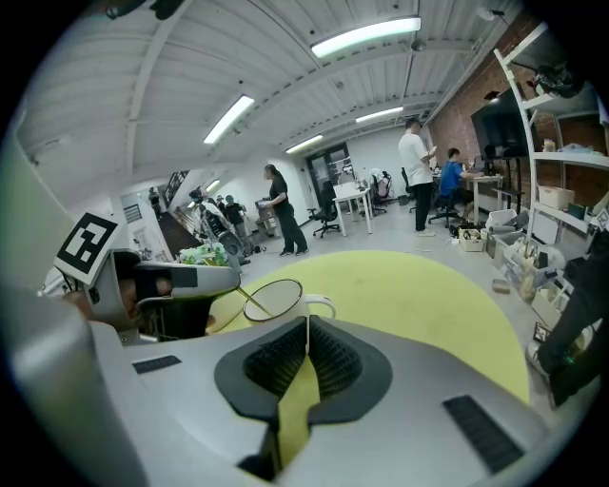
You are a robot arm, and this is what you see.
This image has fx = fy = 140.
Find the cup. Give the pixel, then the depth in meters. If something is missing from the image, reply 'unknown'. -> (277,299), 0.20 meters
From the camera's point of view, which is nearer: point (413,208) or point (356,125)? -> point (413,208)
